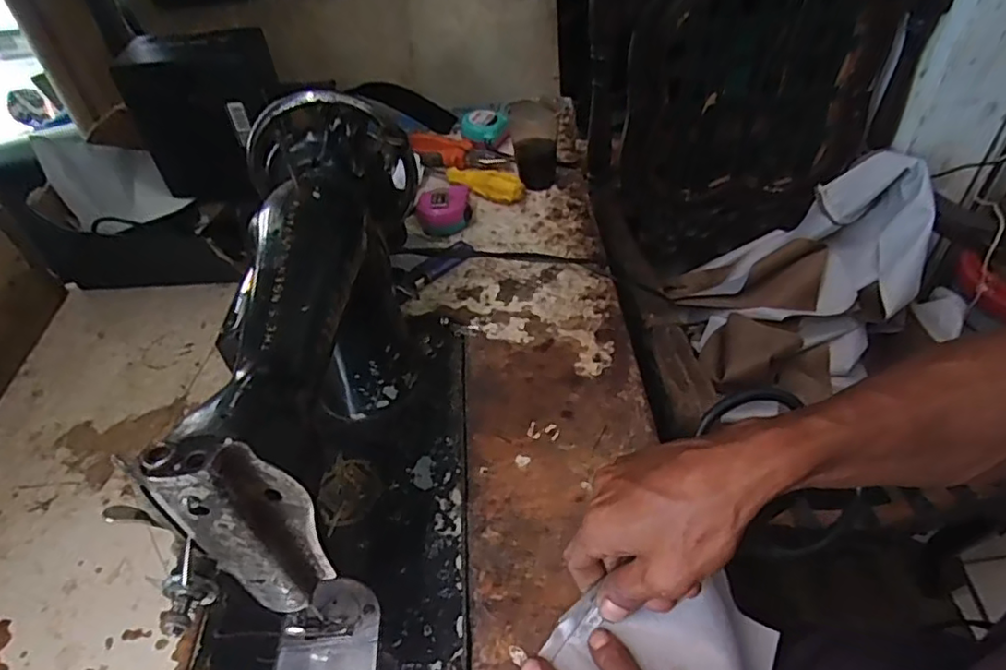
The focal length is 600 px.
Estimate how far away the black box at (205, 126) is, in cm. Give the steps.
Edge pixels: (202, 33), (202, 202)
Actual span: about 19.3 cm
Span in the image = 202 - 33 = 169 px
Distance = focal length * actual span / span in the image = 600 * 19.3 / 169 = 68.5 cm
